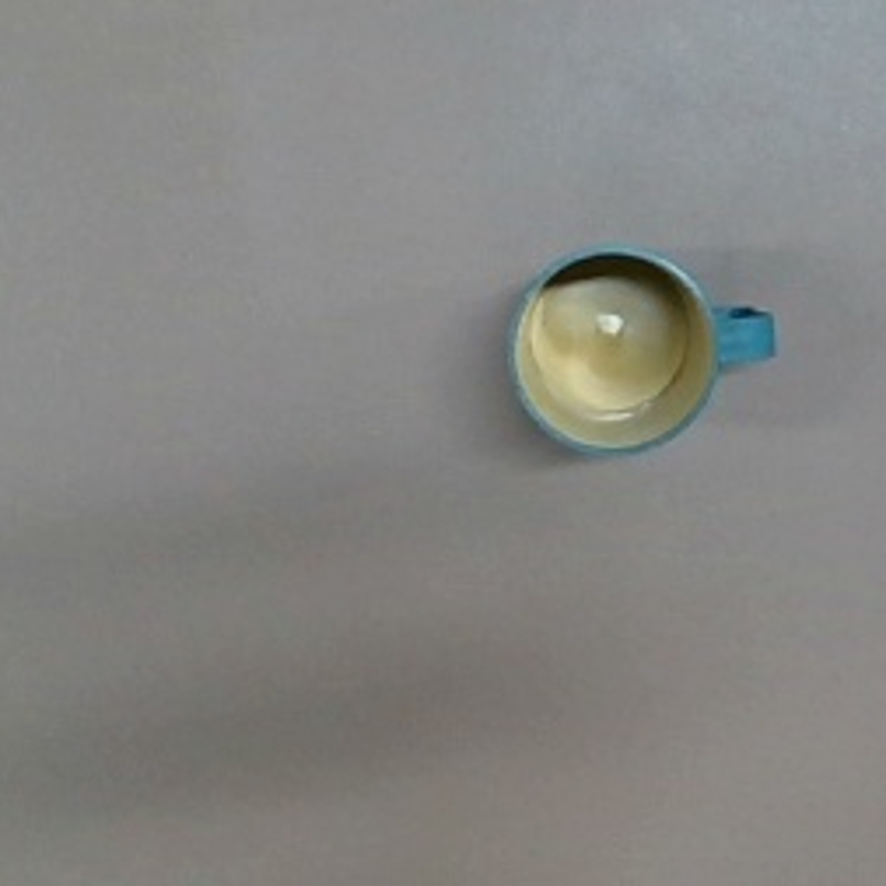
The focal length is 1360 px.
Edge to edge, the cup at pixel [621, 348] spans 9.0 cm.
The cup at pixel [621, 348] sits 60.7 cm from the camera.
